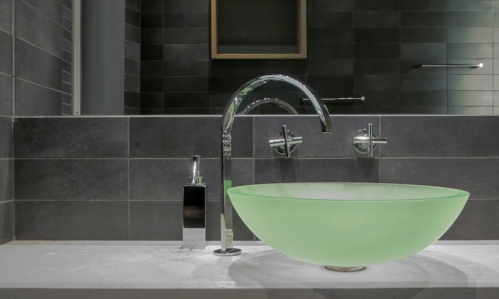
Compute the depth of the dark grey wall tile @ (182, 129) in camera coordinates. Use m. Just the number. 1.38
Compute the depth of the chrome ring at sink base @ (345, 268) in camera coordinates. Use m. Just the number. 1.09
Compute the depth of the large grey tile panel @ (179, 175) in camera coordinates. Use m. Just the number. 1.38
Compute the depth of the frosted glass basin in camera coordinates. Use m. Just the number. 0.99
